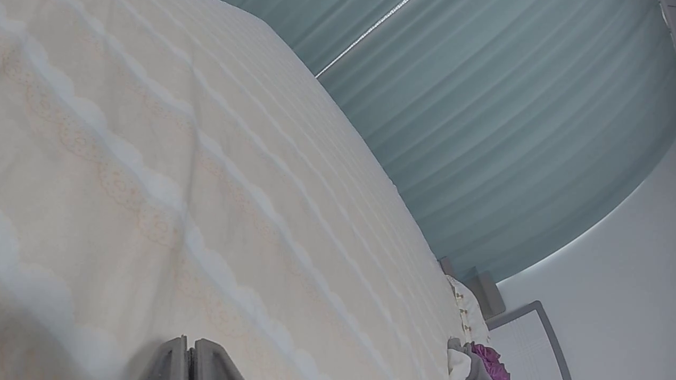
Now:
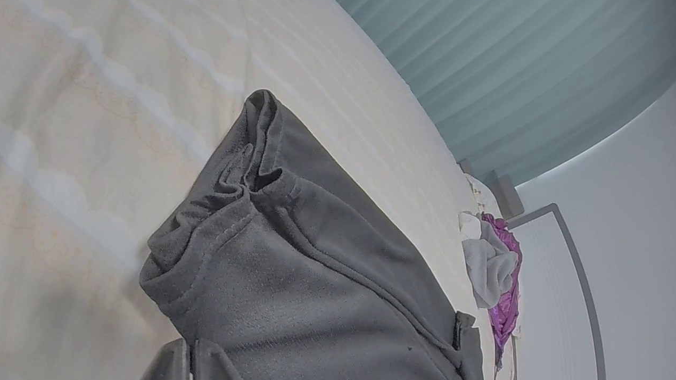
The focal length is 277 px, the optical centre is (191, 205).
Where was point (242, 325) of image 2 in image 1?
out of view
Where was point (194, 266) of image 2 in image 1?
out of view
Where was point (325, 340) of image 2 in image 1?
out of view
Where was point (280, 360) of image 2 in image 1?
out of view
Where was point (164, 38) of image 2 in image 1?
out of view
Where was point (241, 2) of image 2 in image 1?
[203, 108]
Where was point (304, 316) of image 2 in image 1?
out of view
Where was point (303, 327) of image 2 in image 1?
out of view
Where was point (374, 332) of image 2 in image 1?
out of view
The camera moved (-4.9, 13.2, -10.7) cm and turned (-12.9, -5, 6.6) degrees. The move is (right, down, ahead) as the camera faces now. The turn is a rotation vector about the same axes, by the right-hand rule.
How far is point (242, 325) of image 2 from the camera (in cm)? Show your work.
In image 1: out of view, so can't triangulate
Depth by eye ≈ 13.2 cm
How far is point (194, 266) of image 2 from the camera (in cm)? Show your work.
In image 1: out of view, so can't triangulate
Depth by eye ≈ 11.9 cm
